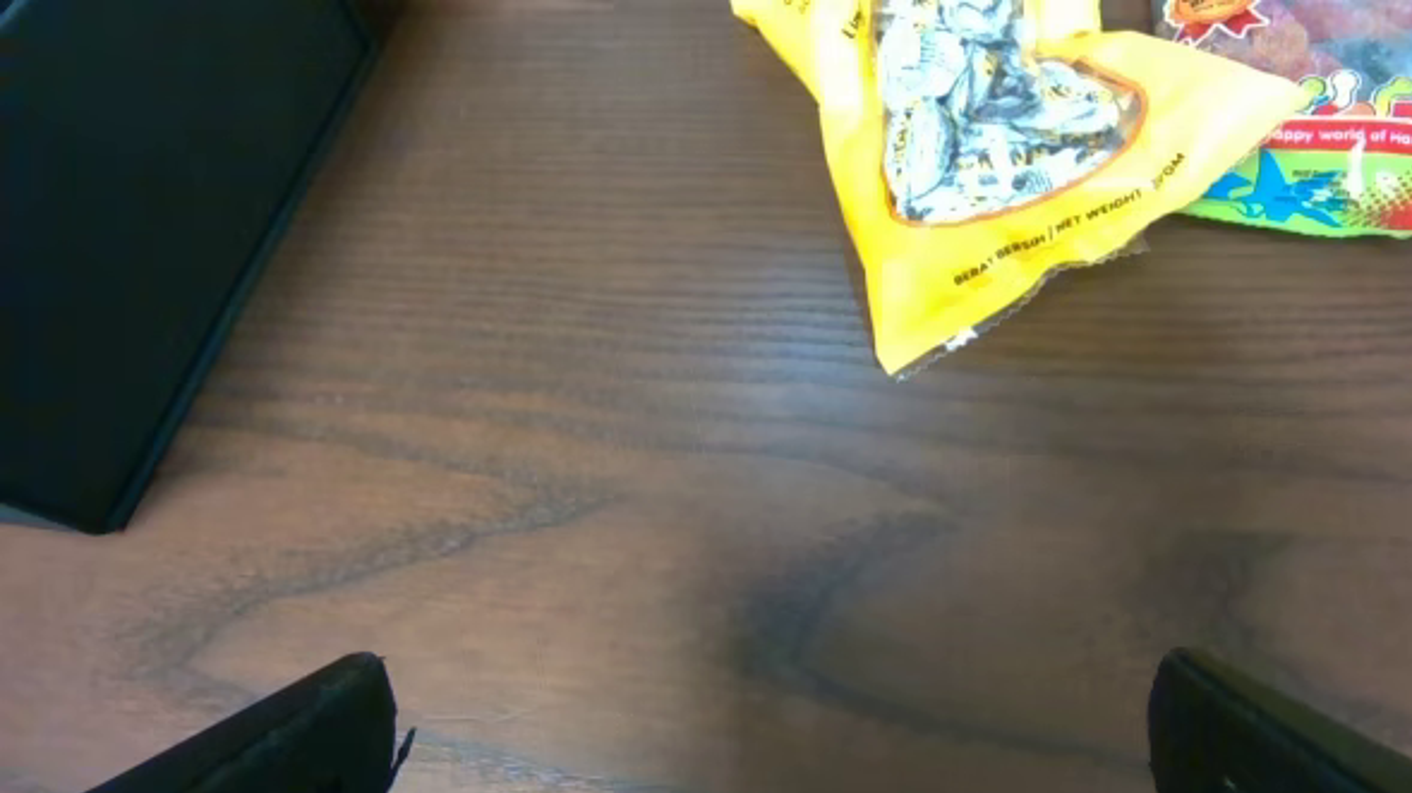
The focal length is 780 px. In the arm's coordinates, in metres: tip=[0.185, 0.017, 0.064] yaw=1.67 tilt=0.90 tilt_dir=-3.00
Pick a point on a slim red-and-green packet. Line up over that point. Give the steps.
Slim red-and-green packet: at (1398, 159)
Going straight down, the gripper lands at: (776, 760)
Gap right in the picture ≈ 0.161 m
Gap up in the picture ≈ 0.143 m
Picture right, in the arm's axes = (cos(yaw), sin(yaw)) = (cos(1.67), sin(1.67)) = (-0.099, 0.995)
Picture up, in the arm's axes = (-sin(yaw), cos(yaw)) = (-0.995, -0.099)
Move = gap right × picture right + gap up × picture up = 0.161 × (-0.099, 0.995) + 0.143 × (-0.995, -0.099) = (-0.158, 0.146) m
Goal = tip + move = (0.185, 0.017) + (-0.158, 0.146) = (0.027, 0.163) m
Length of the move = √((-0.158)² + 0.146²) = 0.215 m
Lined up to begin with (within 0.02 m)? 0.215 ≥ 0.02, so no
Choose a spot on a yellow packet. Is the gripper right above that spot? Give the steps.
Yellow packet: at (1024, 130)
Going straight down, the gripper lands at: (776, 760)
Gap right in the picture ≈ 0.061 m
Gap up in the picture ≈ 0.138 m
Picture right, in the arm's axes = (cos(yaw), sin(yaw)) = (cos(1.67), sin(1.67)) = (-0.099, 0.995)
Picture up, in the arm's axes = (-sin(yaw), cos(yaw)) = (-0.995, -0.099)
Move = gap right × picture right + gap up × picture up = 0.061 × (-0.099, 0.995) + 0.138 × (-0.995, -0.099) = (-0.143, 0.047) m
Goal = tip + move = (0.185, 0.017) + (-0.143, 0.047) = (0.042, 0.064) m
Length of the move = √((-0.143)² + 0.047²) = 0.151 m
Lined up (within 0.02 m)? 0.151 ≥ 0.02, so no
